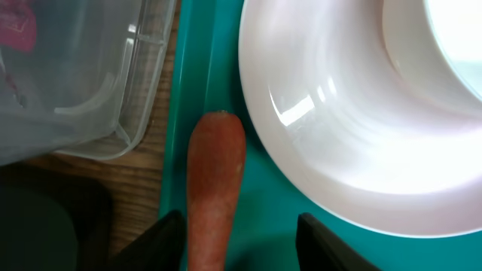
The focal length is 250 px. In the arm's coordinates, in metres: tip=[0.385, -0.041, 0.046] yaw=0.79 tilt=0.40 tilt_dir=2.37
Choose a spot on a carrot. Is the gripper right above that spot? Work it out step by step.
Carrot: at (216, 151)
Where the gripper would land: (240, 198)
Offset right in the picture ≈ -0.011 m
Offset up in the picture ≈ 0.026 m
Picture right, in the arm's axes = (cos(yaw), sin(yaw)) = (cos(0.79), sin(0.79)) = (0.704, 0.710)
Picture up, in the arm's axes = (-sin(yaw), cos(yaw)) = (-0.710, 0.704)
Move = offset right · picture right + offset up · picture up = -0.011 · (0.704, 0.710) + 0.026 · (-0.710, 0.704) = (-0.026, 0.010) m
New position = tip + move = (0.385, -0.041) + (-0.026, 0.010) = (0.359, -0.031) m
Distance to move = √((-0.026)² + 0.010²) = 0.028 m
Lined up (within 0.02 m)? 0.028 ≥ 0.02, so no
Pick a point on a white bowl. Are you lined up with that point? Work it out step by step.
White bowl: at (432, 27)
Where the gripper would land: (240, 198)
Offset right in the picture ≈ 0.102 m
Offset up in the picture ≈ 0.092 m
Picture right, in the arm's axes = (cos(yaw), sin(yaw)) = (cos(0.79), sin(0.79)) = (0.704, 0.710)
Picture up, in the arm's axes = (-sin(yaw), cos(yaw)) = (-0.710, 0.704)
Move = offset right · picture right + offset up · picture up = 0.102 · (0.704, 0.710) + 0.092 · (-0.710, 0.704) = (0.006, 0.137) m
New position = tip + move = (0.385, -0.041) + (0.006, 0.137) = (0.391, 0.096) m
Distance to move = √(0.006² + 0.137²) = 0.137 m
Lined up (within 0.02 m)? 0.137 ≥ 0.02, so no
